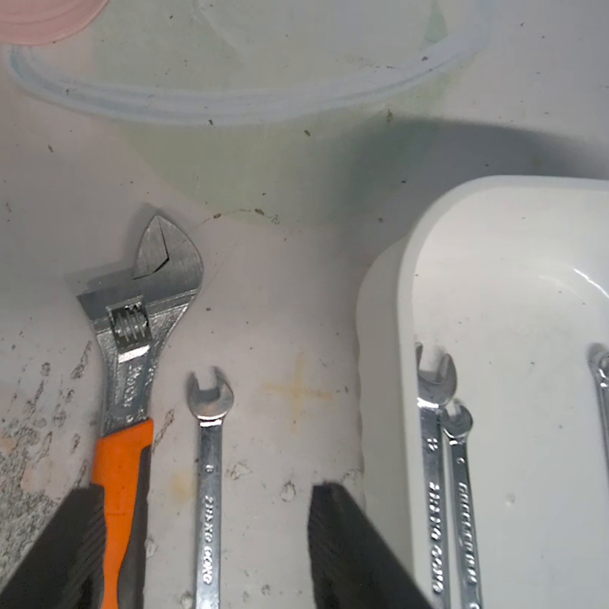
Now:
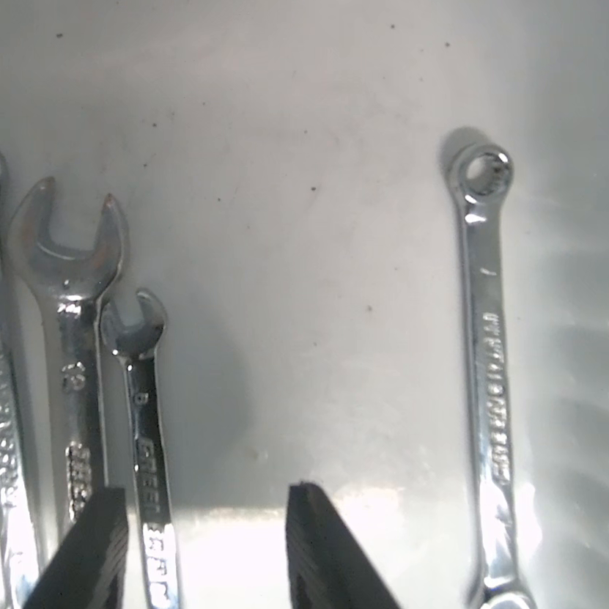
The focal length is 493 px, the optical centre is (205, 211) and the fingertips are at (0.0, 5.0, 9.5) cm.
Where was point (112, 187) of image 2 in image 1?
[443, 348]
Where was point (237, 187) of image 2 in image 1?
[498, 358]
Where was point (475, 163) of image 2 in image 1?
[604, 361]
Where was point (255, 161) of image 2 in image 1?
[505, 346]
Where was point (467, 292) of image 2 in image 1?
[605, 423]
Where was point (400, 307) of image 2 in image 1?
[574, 427]
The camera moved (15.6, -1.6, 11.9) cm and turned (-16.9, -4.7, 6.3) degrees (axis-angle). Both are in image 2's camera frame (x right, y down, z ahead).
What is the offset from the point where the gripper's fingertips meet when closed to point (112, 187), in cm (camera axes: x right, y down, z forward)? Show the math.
In image 1: (443, 348)
Lens distortion: small
Corrected for the turn = (443, 348) rotated by (16.9, 4.7, -6.3) degrees = (493, 173)
Shift in x = 493 - 112 = 381 px
Pixels from centre = 493 - 205 = 288 px
Depth = (focal length * move right - pixels from centre * move ahead) / shift = (493 * 15.6 - 288 * 11.9) / 381 = (7690.8 - 3427.2) / 381 = 4263.6 / 381 = 11.2 cm
Right of the camera = (x - centre x) * depth / focal length = (112 - 205) * 11.2 / 493 = -2.1 cm
Down from the camera = (y - centre y) * depth / focal length = (187 - 211) * 11.2 / 493 = -0.5 cm
Offset = (right, down, depth) - fingertips = (-2.1, -0.5, 11.2) - (0.0, 5.0, 9.5) = (-2.1, -5.5, 1.7) cm
Would the fingertips close on that exact spot? no
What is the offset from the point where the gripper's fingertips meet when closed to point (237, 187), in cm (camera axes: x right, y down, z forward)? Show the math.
In image 1: (498, 358)
Lens distortion: small
Corrected for the turn = (498, 358) rotated by (16.9, 4.7, -6.3) degrees = (551, 177)
Shift in x = 551 - 237 = 314 px
Pixels from centre = 551 - 205 = 346 px
Depth = (focal length * move right - pixels from centre * move ahead) / shift = (493 * 15.6 - 346 * 11.9) / 314 = (7690.8 - 4117.4) / 314 = 3573.4 / 314 = 11.4 cm
Right of the camera = (x - centre x) * depth / focal length = (237 - 205) * 11.4 / 493 = 0.7 cm
Down from the camera = (y - centre y) * depth / focal length = (187 - 211) * 11.4 / 493 = -0.6 cm
Offset = (right, down, depth) - fingertips = (0.7, -0.6, 11.4) - (0.0, 5.0, 9.5) = (0.7, -5.6, 1.9) cm
Would the fingertips close on that exact spot? no
